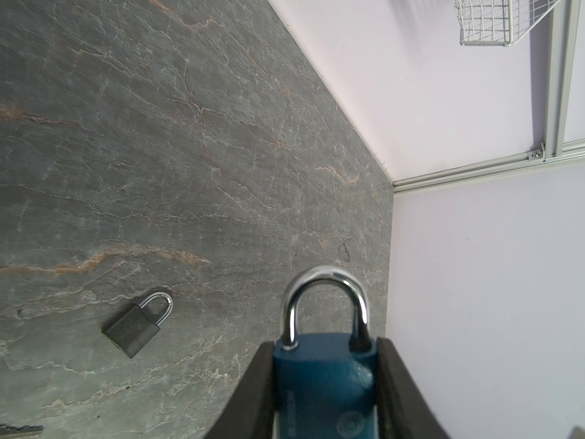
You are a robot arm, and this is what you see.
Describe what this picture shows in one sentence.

A gripper holds a blue padlock above a dark grey stone-look surface where a smaller dark padlock lies, with white panels and part of a white wire basket beyond.

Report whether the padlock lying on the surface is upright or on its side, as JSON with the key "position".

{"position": "on its side"}

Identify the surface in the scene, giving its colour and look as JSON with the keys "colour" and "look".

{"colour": "dark grey", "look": "stone-like with pale and rusty-brown veins"}

Depth check: which is nearer the camera, the surface at column 249, row 267 or the blue padlock at column 323, row 379?

blue padlock at column 323, row 379

distance from camera to the surface at column 252, row 168? Give it in cm. Just the number.

35.3

Work out which of the surface at column 210, row 44 and the surface at column 288, row 328 is closer to the camera.

surface at column 288, row 328

